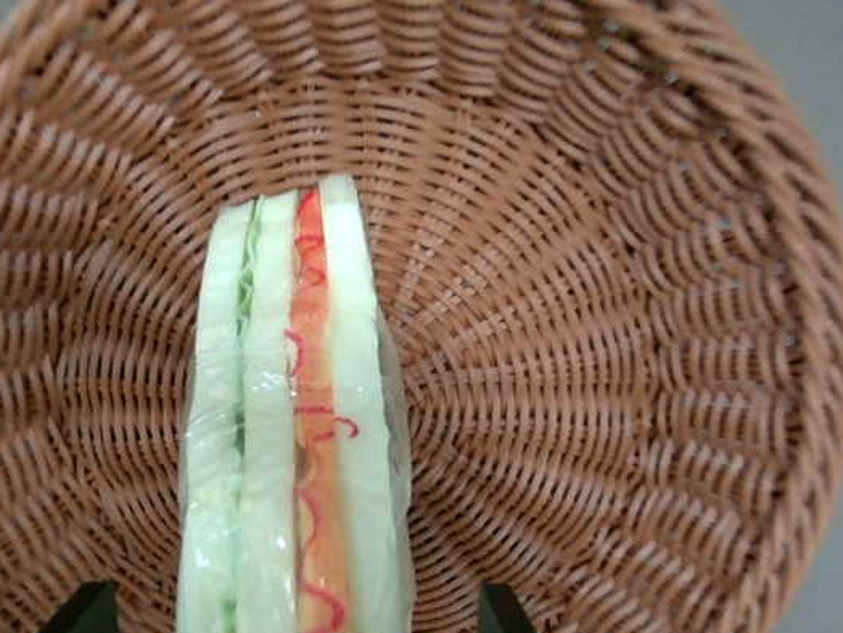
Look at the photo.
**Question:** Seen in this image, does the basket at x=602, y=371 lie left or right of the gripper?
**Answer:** right

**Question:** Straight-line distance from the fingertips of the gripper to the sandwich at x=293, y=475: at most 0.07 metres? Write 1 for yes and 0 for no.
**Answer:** 1

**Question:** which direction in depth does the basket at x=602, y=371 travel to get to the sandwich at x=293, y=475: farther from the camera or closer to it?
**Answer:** closer

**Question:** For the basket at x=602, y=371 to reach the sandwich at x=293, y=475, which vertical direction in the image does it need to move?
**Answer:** down

